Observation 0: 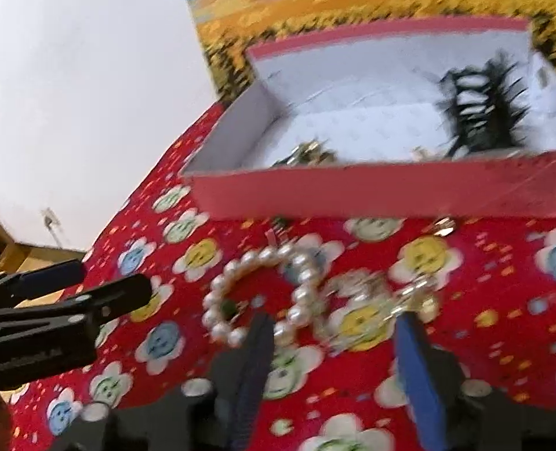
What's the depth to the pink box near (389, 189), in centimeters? 20.6 centimeters, roughly.
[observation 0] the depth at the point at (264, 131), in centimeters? Roughly 37.9 centimeters from the viewpoint.
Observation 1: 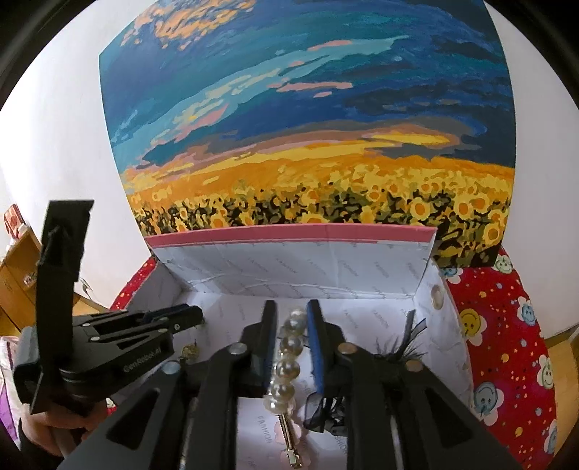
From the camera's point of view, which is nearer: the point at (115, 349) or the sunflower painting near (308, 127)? The point at (115, 349) is closer.
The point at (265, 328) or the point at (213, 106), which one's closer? the point at (265, 328)
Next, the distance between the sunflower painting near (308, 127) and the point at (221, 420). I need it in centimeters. I get 19.9 centimeters.
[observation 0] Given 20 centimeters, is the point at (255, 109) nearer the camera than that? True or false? False.
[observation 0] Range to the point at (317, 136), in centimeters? Somewhere near 33.3 centimeters.
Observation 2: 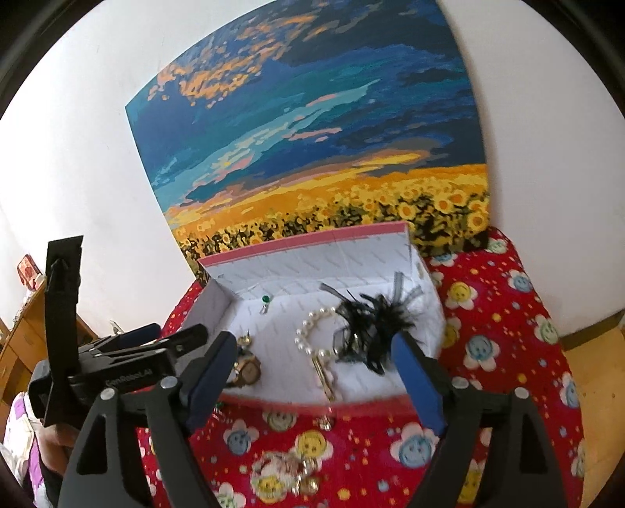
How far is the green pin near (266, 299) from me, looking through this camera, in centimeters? It's roughly 33.6 centimeters from the lens.
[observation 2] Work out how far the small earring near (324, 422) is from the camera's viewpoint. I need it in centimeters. It's 18.2 centimeters away.
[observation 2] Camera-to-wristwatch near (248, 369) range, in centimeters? Depth: 22.9 centimeters.
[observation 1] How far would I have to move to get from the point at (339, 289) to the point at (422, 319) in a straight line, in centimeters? Around 8.3 centimeters, point to point.
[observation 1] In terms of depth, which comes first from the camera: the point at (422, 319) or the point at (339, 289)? The point at (422, 319) is the nearer one.
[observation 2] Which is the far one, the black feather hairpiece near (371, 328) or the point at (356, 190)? The point at (356, 190) sits farther back.
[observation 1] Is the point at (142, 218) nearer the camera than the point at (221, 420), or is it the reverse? Looks like the point at (221, 420).
